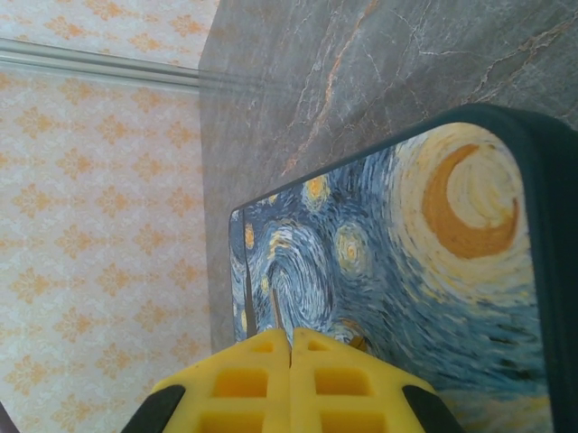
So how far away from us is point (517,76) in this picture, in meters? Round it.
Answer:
0.13 m or so.
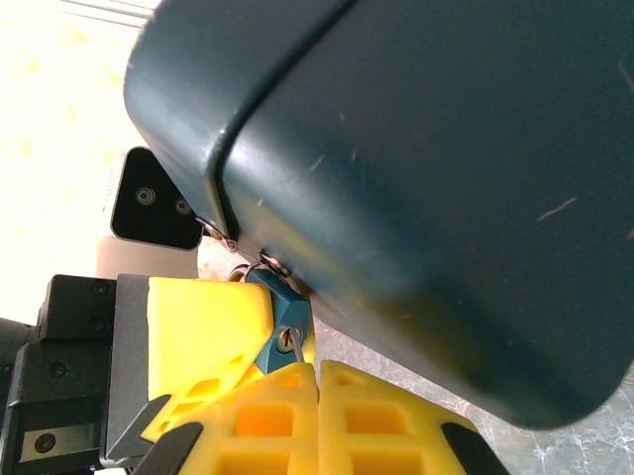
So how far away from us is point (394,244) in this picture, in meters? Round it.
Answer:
0.05 m or so.
